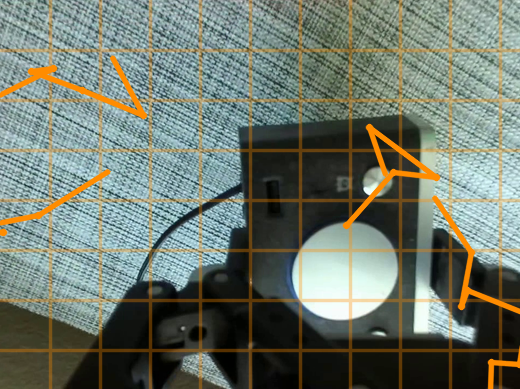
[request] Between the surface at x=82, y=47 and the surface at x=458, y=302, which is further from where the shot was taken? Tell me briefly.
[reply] I'd go with the surface at x=82, y=47.
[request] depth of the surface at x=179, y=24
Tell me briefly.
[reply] The depth is 20.9 centimetres.
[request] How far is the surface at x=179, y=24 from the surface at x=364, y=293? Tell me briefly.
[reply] It comes to 16.3 centimetres.
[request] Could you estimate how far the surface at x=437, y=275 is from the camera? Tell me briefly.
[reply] 14.8 centimetres, roughly.
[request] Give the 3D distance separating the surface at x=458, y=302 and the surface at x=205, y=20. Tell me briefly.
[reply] approx 17.7 centimetres
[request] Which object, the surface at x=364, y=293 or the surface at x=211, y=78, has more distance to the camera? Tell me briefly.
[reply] I think the surface at x=211, y=78.
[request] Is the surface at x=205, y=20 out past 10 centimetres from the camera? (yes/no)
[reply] Yes
